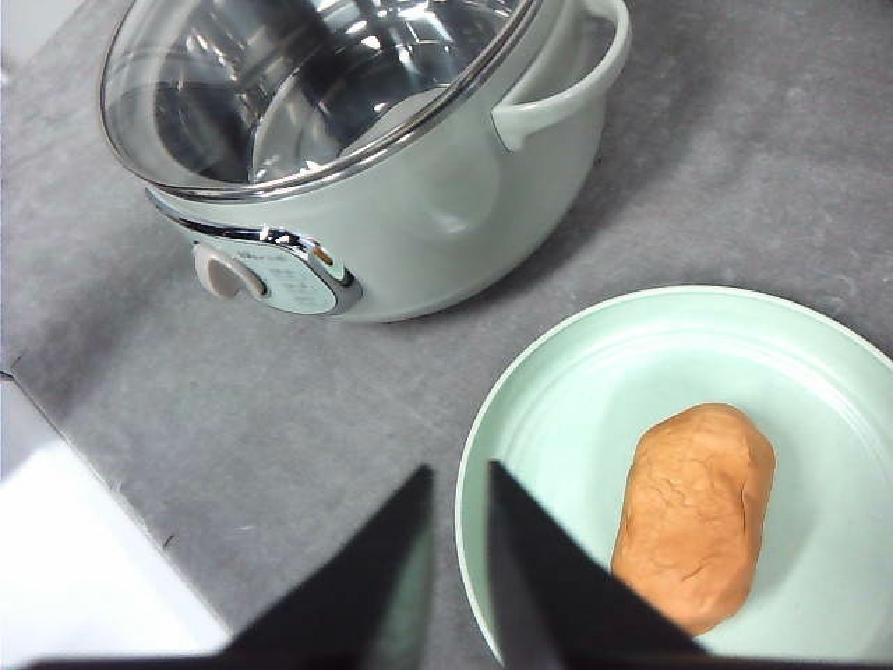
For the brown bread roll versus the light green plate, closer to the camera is the brown bread roll.
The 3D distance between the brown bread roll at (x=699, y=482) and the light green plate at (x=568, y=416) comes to nine centimetres.
